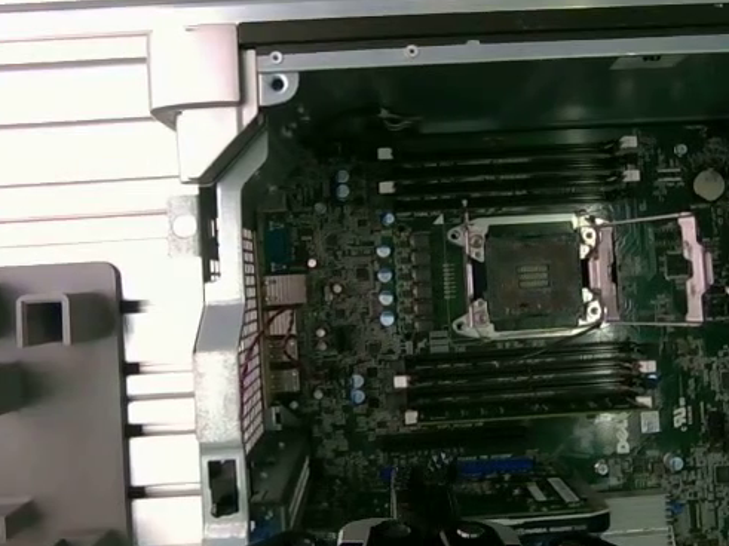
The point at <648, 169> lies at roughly 36.2 cm from the camera.
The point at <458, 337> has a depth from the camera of 36.1 cm.
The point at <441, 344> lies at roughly 36.2 cm from the camera.
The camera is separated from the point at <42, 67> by 38.6 cm.
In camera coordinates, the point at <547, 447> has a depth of 36.0 cm.
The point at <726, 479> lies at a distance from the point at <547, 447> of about 11.6 cm.
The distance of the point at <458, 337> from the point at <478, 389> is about 3.4 cm.
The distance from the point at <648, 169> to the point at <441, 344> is 17.1 cm.
